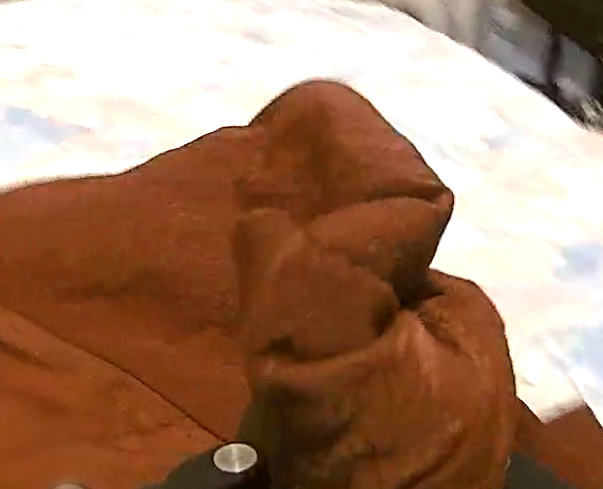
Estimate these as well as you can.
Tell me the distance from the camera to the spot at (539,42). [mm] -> 1420 millimeters
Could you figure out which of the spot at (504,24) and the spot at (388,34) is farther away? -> the spot at (504,24)
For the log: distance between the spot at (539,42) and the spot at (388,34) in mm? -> 601 millimeters
